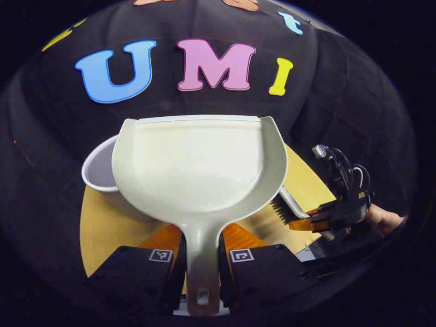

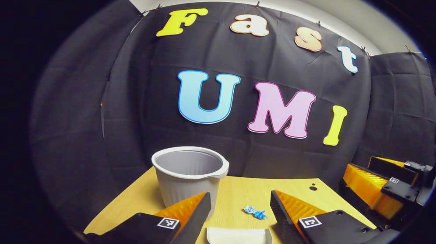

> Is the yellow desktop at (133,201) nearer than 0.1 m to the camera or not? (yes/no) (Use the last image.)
no
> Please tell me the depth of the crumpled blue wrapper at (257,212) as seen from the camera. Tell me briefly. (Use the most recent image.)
Somewhere near 0.371 m.
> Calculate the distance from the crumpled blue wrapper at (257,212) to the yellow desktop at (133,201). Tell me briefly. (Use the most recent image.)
Roughly 0.432 m.
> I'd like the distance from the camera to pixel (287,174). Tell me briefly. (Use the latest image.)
It's roughly 0.610 m from the lens.
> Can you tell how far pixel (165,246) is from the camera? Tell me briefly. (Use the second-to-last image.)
It's 0.081 m away.
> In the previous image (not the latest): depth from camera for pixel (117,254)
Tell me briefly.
The camera is 0.053 m from pixel (117,254).
